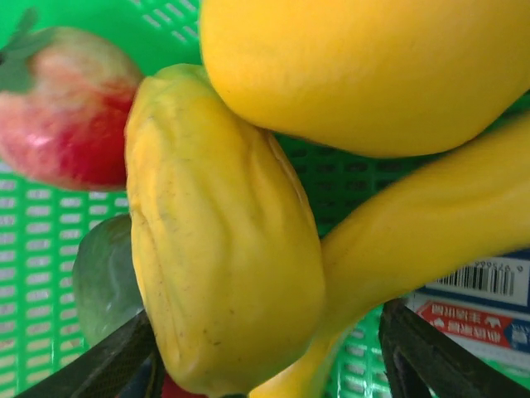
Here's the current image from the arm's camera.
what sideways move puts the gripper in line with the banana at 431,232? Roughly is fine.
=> right: 4 centimeters
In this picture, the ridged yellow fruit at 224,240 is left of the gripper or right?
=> left
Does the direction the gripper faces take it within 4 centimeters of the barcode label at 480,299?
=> no
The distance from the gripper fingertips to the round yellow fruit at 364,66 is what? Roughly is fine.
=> 7 centimeters
